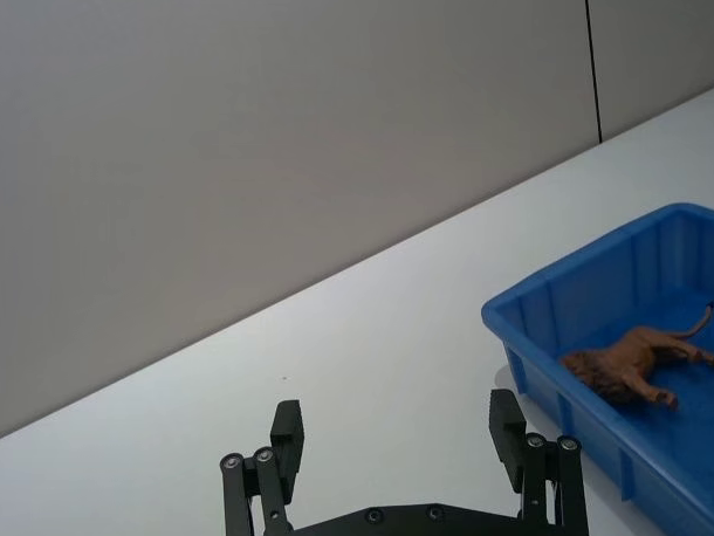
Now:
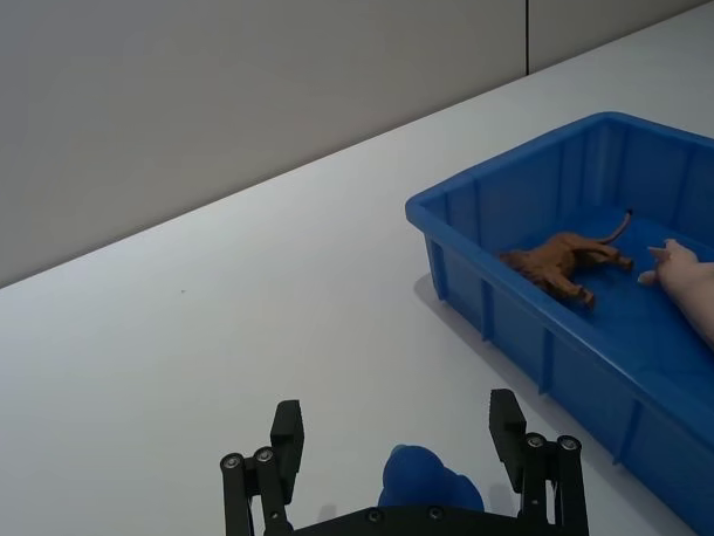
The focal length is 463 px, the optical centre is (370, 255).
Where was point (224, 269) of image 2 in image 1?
[319, 357]
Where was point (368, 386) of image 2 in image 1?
[454, 482]
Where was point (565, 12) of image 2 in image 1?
[635, 81]
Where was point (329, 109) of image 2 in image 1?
[407, 197]
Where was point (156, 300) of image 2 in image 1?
[261, 386]
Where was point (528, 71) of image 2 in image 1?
[601, 138]
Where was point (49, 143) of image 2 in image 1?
[175, 249]
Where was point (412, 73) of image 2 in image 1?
[484, 156]
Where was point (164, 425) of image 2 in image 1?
hidden
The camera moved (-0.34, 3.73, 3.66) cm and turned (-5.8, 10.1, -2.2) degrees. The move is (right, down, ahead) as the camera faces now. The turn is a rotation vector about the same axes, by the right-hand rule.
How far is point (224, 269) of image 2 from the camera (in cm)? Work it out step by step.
Same point in image 1: (319, 357)
Lens distortion: small
Without the rotation = (319, 357) rotated by (5.8, -10.1, 2.2) degrees = (232, 308)
Disparity in y = 308 - 269 = 39 px
Pixels from centre = 308 - 255 = 53 px
Depth = (focal length * move down - pixels from centre * move ahead) / disparity = (463 * 3.73 - 53 * 3.66) / 39 = (1726.99 - 193.98) / 39 = 1533.01 / 39 = 39.3 cm
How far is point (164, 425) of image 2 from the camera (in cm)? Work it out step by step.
Same point in image 1: hidden, so can't triangulate
Depth: about 27.4 cm
